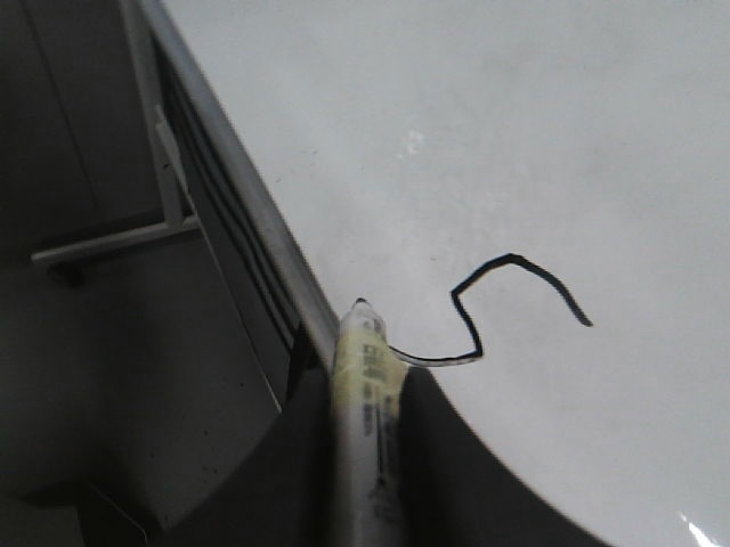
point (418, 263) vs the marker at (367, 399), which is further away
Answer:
point (418, 263)
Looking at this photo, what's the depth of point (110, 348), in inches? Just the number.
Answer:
48.9
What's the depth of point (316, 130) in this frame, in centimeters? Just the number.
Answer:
36.3
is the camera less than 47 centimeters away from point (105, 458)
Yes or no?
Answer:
No.
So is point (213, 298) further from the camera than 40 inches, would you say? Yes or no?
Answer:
Yes.
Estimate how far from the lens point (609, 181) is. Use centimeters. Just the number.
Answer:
26.0
